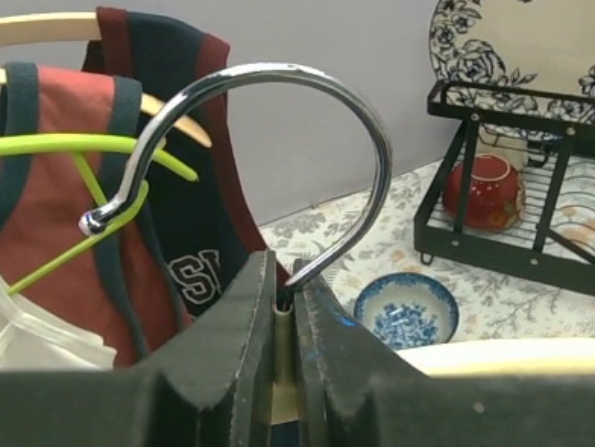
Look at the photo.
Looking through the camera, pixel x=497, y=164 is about 79.6 cm away.
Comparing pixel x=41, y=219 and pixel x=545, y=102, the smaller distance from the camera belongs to pixel x=41, y=219.
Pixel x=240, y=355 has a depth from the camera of 8.6 cm.
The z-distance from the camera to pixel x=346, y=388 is 7.1 cm.
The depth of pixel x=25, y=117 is 31.7 cm.
